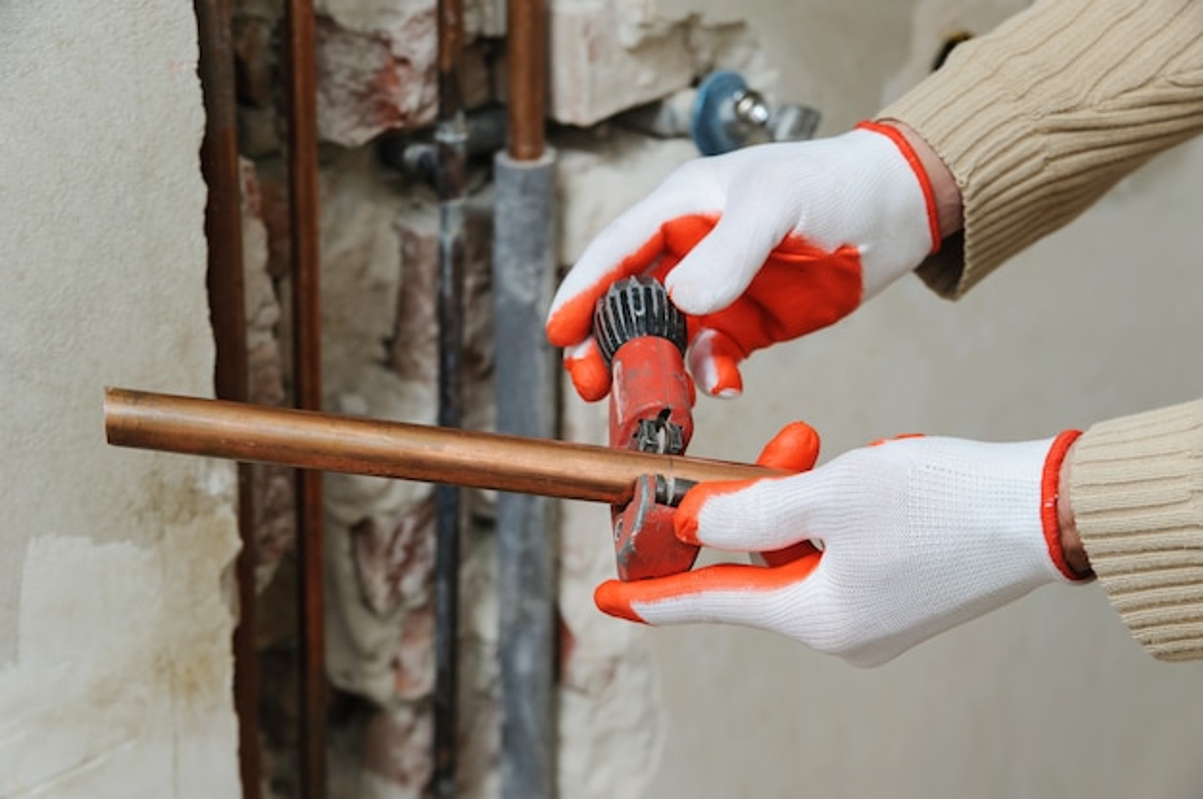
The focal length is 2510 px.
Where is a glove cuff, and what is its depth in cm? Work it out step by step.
Position in the image: (1052, 504)
Edges: (1054, 438), (1061, 575)
Size in pixels = √((1061 - 1054)² + (575 - 438)²) = 137 px
True size ≈ 5.6 cm
Depth = focal length · true size / size in pixels = 2510 · 5.6 / 137 = 102.6 cm
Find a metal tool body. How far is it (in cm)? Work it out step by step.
Position in the image: (648, 421)
Edges: (637, 279), (656, 575)
Size in pixels = √((656 - 637)² + (575 - 279)²) = 297 px
True size ≈ 12.5 cm
Depth = focal length · true size / size in pixels = 2510 · 12.5 / 297 = 105.6 cm
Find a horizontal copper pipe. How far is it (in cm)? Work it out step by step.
Position in the image: (392, 446)
Edges: (104, 417), (767, 475)
Size in pixels = √((767 - 104)² + (475 - 417)²) = 666 px
True size ≈ 26.8 cm
Depth = focal length · true size / size in pixels = 2510 · 26.8 / 666 = 101.0 cm
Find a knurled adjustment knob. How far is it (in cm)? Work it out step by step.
Position in the image: (637, 315)
Edges: (594, 319), (683, 314)
Size in pixels = √((683 - 594)² + (319 - 314)²) = 89 px
True size ≈ 3.9 cm
Depth = focal length · true size / size in pixels = 2510 · 3.9 / 89 = 110.0 cm
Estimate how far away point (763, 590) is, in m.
1.046
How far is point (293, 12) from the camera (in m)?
1.222
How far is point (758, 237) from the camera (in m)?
1.125
